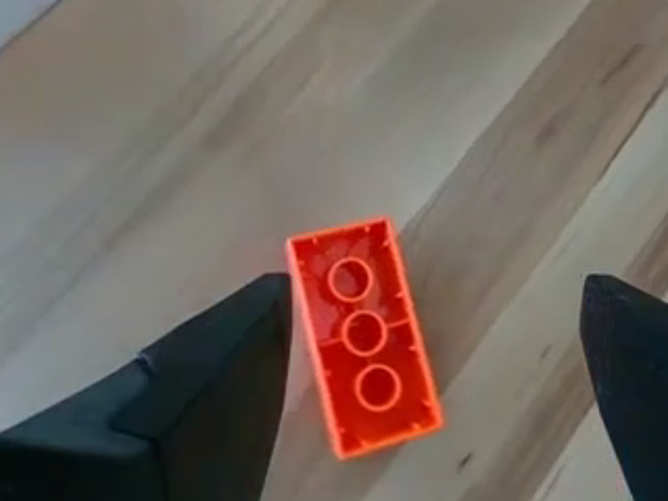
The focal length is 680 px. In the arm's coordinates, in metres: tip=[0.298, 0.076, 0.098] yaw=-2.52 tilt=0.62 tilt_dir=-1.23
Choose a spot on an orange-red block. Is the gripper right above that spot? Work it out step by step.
Orange-red block: at (364, 339)
Spot straight below the gripper: (362, 333)
Gap right in the picture ≈ 0.001 m
Gap up in the picture ≈ -0.002 m
Picture right, in the arm's axes = (cos(yaw), sin(yaw)) = (cos(-2.52), sin(-2.52)) = (-0.813, -0.582)
Picture up, in the arm's axes = (-sin(yaw), cos(yaw)) = (0.582, -0.813)
Move = gap right × picture right + gap up × picture up = 0.001 × (-0.813, -0.582) + (-0.002) × (0.582, -0.813) = (-0.002, 0.001) m
New position = tip + move = (0.298, 0.076) + (-0.002, 0.001) = (0.296, 0.077) m
Distance to move = √((-0.002)² + 0.001²) = 0.002 m
Lined up (within 0.02 m)? 0.002 < 0.02, so yes
